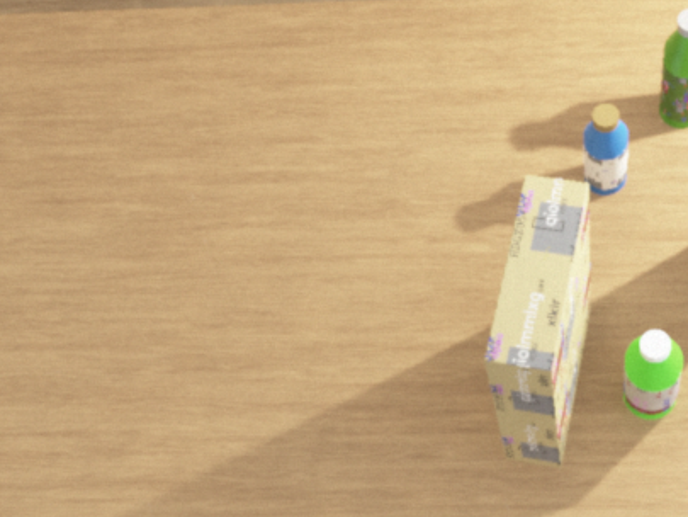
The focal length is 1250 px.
**Question:** Of the bottle at column 685, row 72 and pixel column 508, row 405, which lies nearer to the camera?
**Answer:** pixel column 508, row 405

**Question:** Of pixel column 82, row 85 and pixel column 547, row 218, which lies nearer to the camera?
**Answer:** pixel column 547, row 218

**Question:** Of pixel column 459, row 301 and pixel column 666, row 361, which lies nearer to the camera?
**Answer:** pixel column 666, row 361

**Question:** How far is pixel column 569, row 193 from where the picture was taken, in meters? Round it. Number only.
**Answer:** 1.2

**Question:** If you stretched a string from the bottle at column 685, row 72 straight to pixel column 549, row 458, how long would it be, in meters? Round it. Number only.
**Answer:** 0.5

**Question:** what depth is pixel column 549, row 458 at
Measure in meters. Round it. Number only.
**Answer:** 1.3

**Question:** Determine the distance from pixel column 666, row 361 to pixel column 569, row 193. Measure in meters. Round it. Number only.
**Answer:** 0.2

